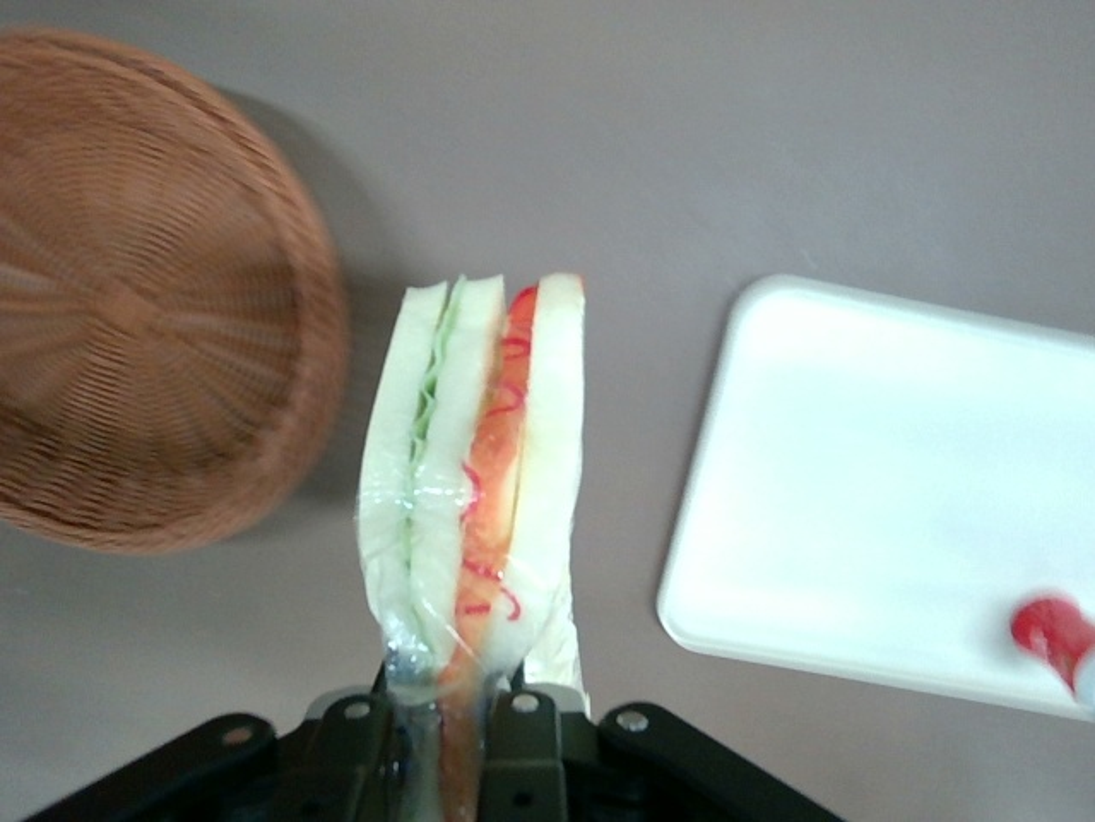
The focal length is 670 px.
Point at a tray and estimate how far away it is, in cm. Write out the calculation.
Position in the image: (890, 480)
Endpoints: (871, 681), (937, 309)
Span in pixels = sqrt((937 - 871)^2 + (681 - 309)^2) = 378 px
True span ≈ 27.5 cm
Depth = focal length * true span / span in pixels = 670 * 27.5 / 378 = 48.7 cm
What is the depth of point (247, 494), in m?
0.408
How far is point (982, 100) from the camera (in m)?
0.398
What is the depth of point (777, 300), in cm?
42.5
